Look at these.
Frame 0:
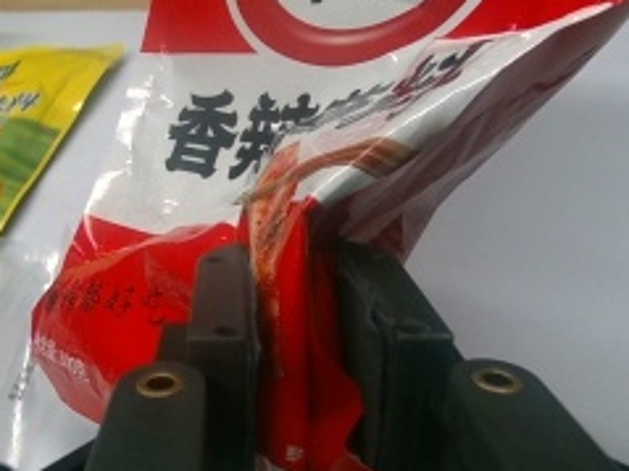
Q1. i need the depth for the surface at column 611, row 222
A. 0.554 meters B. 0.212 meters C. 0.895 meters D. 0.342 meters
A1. B. 0.212 meters

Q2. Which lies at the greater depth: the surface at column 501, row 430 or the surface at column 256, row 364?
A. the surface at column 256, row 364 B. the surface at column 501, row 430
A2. A. the surface at column 256, row 364

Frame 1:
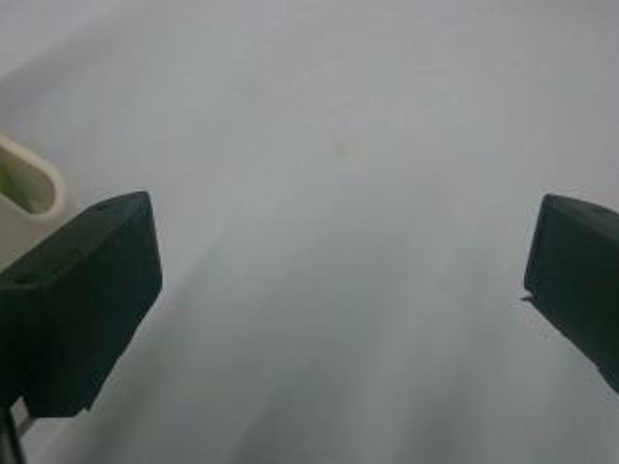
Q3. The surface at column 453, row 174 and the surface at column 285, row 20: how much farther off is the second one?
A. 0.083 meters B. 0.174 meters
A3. A. 0.083 meters

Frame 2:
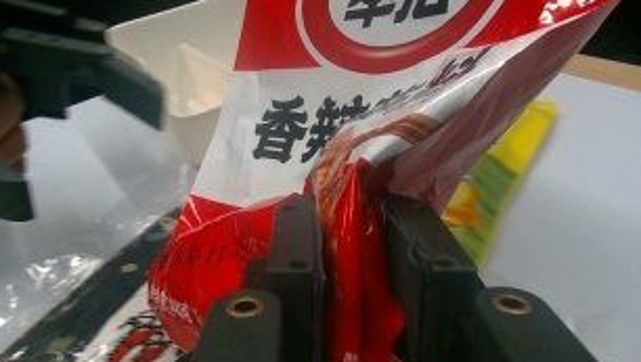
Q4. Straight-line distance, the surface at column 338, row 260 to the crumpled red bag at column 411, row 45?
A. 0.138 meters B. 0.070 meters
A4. B. 0.070 meters

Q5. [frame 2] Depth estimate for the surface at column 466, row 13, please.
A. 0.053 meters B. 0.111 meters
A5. B. 0.111 meters

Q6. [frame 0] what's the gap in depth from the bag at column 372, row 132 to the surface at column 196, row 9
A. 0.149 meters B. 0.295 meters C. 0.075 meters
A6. C. 0.075 meters

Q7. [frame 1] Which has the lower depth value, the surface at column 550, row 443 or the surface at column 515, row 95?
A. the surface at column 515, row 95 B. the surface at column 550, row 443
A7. B. the surface at column 550, row 443

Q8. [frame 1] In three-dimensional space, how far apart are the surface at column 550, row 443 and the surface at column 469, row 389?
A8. 0.023 meters

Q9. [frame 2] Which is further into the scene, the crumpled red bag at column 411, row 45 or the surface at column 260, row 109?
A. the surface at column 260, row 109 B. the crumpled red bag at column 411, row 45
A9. A. the surface at column 260, row 109

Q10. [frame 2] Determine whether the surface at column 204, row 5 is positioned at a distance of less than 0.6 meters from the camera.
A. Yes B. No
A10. A. Yes

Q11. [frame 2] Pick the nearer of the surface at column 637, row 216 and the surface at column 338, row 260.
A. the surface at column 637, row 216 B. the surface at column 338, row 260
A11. B. the surface at column 338, row 260

